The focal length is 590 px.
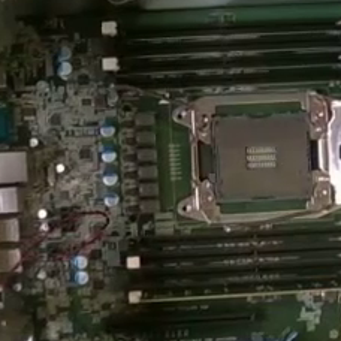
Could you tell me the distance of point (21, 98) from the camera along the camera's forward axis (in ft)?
1.156

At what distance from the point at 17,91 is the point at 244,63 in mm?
136

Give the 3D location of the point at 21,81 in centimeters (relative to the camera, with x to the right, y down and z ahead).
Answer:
(-8.9, -5.3, 35.3)

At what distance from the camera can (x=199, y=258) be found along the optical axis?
1.157 feet

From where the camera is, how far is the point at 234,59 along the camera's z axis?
362 mm

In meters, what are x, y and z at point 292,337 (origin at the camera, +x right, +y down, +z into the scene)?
(0.073, 0.101, 0.354)

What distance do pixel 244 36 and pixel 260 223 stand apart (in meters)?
0.112

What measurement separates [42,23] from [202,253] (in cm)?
16.6

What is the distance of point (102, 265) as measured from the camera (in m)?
0.350

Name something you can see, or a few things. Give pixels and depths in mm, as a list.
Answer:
- green motherboard (276, 249): 358 mm

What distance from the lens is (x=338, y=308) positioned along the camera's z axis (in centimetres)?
36.3

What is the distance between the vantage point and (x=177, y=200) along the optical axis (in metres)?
0.356

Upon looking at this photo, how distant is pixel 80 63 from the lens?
1.168 feet

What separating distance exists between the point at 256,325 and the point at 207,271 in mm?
46

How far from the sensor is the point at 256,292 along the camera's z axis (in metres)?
0.355
